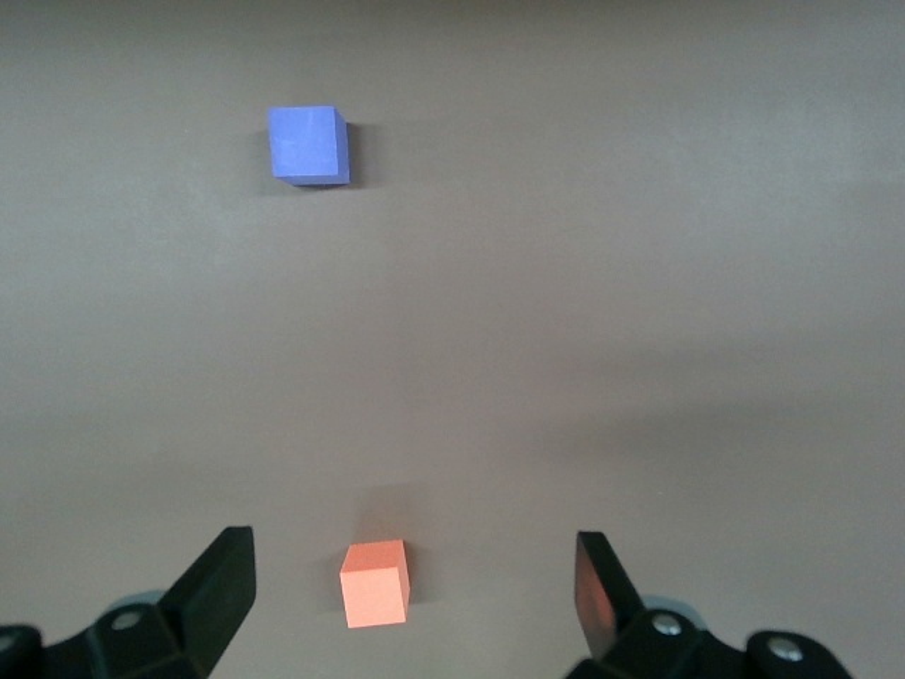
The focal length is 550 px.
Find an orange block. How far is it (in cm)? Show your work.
Position in the image: (375, 572)
Endpoints: (343, 587), (407, 580)
Span in the image = √((407 − 343)² + (587 − 580)²) = 64 px
Physical span ≈ 6.7 cm
Distance from the camera = focal length × physical span / span in the image = 550 × 6.7 / 64 = 57.6 cm
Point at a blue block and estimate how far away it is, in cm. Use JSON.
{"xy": [308, 137], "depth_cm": 48.7}
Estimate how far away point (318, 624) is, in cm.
62.9
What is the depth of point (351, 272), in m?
0.567
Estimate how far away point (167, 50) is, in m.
0.529
